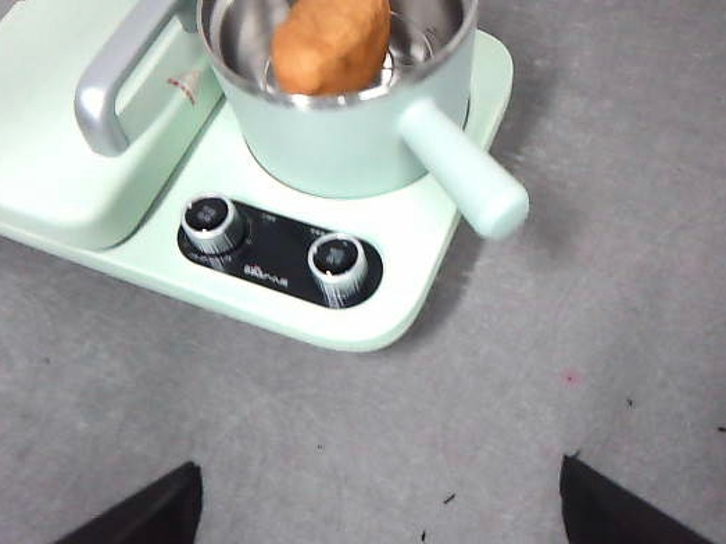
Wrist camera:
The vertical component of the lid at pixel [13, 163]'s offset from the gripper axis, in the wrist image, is 0.028 metres up.
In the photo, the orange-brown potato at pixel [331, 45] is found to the left of the gripper.
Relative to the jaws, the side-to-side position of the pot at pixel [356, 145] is 0.014 metres to the left.
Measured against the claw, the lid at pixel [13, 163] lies left.
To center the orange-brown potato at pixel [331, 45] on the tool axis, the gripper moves 0.027 metres to the left and 0.093 metres up.
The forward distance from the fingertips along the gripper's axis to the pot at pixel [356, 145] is 0.259 metres.
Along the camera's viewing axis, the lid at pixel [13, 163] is 0.391 metres out.
